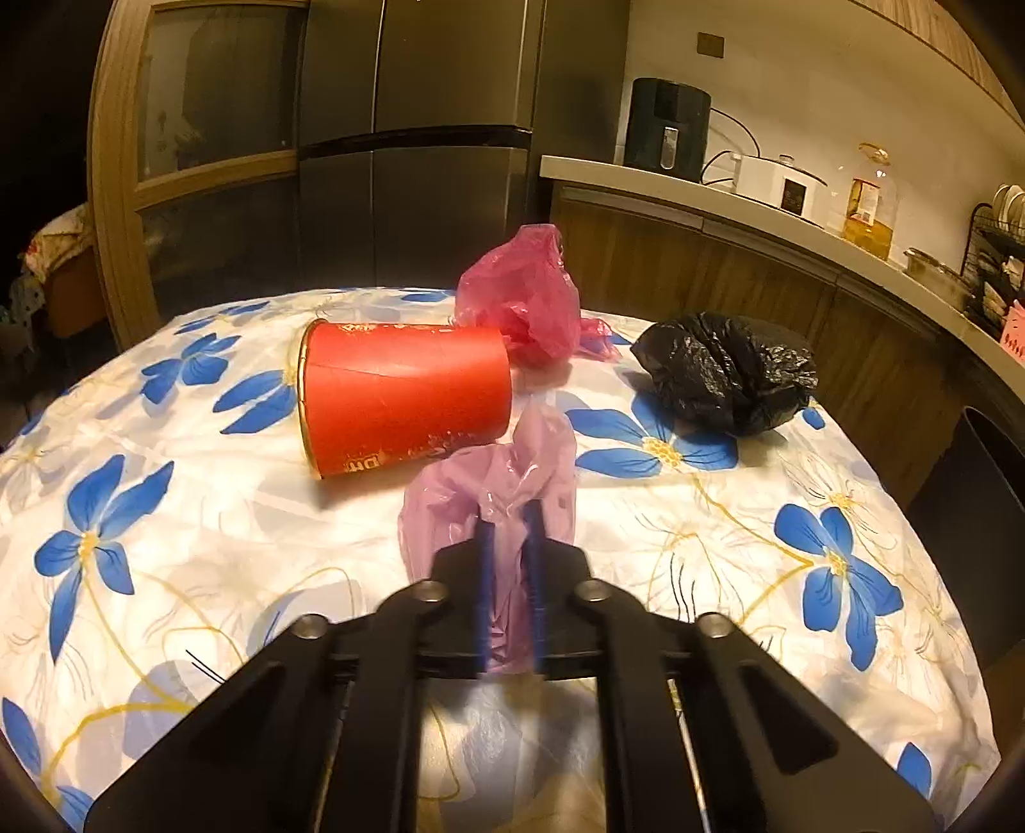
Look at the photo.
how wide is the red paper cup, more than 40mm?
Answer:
yes
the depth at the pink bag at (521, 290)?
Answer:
About 225mm.
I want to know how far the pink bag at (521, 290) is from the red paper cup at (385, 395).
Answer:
Looks like 119mm.
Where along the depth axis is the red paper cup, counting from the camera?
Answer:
Somewhere near 142mm.
